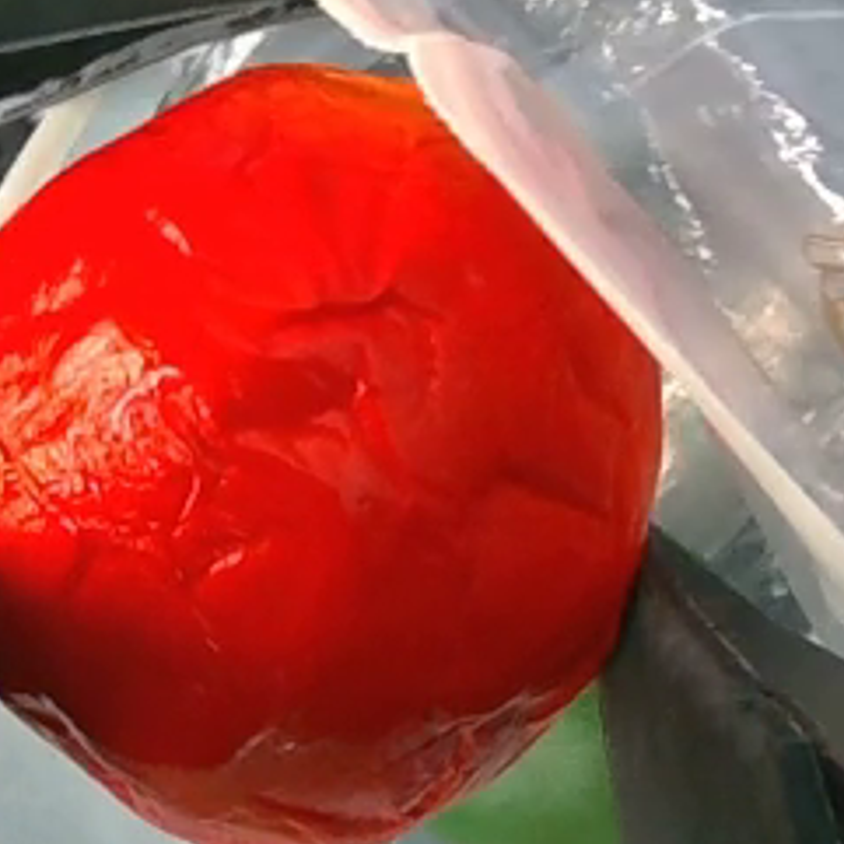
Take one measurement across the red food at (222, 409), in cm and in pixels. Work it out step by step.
True size: about 6.5 cm
Opposite edges: (36, 200), (523, 746)
Size in the image = sqrt((523 - 36)^2 + (746 - 200)^2) = 732 px
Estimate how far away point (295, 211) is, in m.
0.11
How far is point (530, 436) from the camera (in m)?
0.11
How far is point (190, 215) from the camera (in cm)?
11.4
